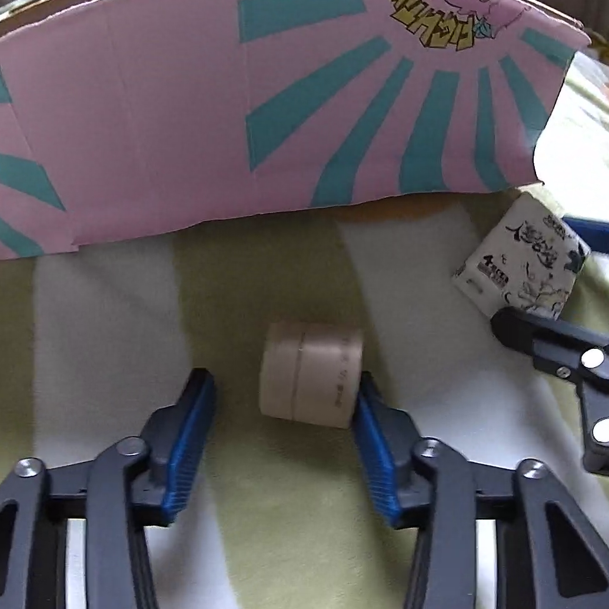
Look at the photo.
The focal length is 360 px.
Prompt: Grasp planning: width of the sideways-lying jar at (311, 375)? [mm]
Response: About 29mm.

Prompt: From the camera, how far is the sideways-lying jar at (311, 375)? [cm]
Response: About 10.3cm.

